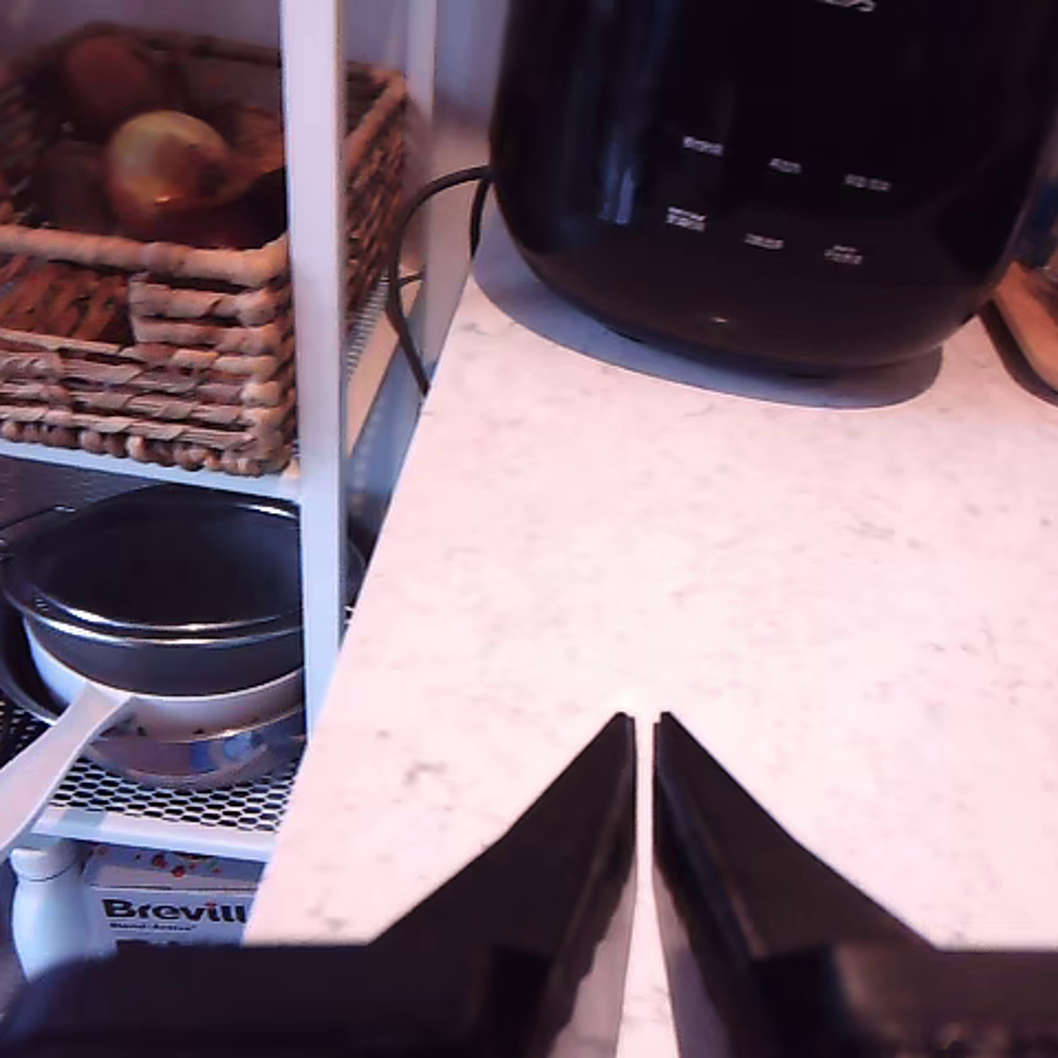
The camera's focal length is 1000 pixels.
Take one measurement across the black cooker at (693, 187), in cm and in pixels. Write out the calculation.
Physical span: about 21.4 cm
Endpoints: (494, 187), (1028, 187)
Span in pixels = 1028 - 494 = 534 px
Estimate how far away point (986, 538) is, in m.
0.388
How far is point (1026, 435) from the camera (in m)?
0.462
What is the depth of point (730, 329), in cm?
41.6
